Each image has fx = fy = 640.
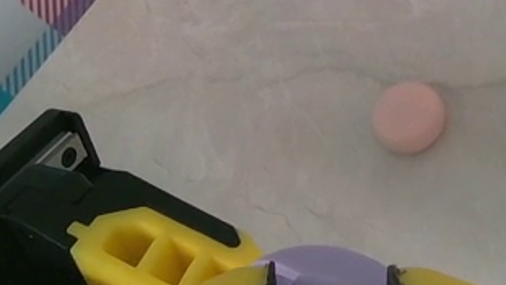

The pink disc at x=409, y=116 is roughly 2.0 inches across.
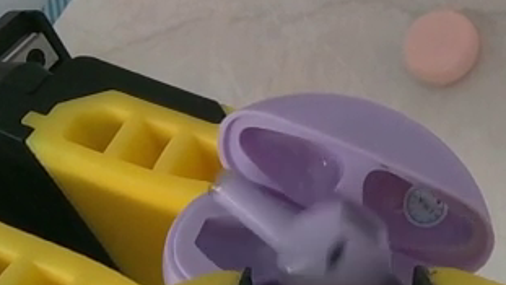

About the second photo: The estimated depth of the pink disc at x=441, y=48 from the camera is 15.6 inches.
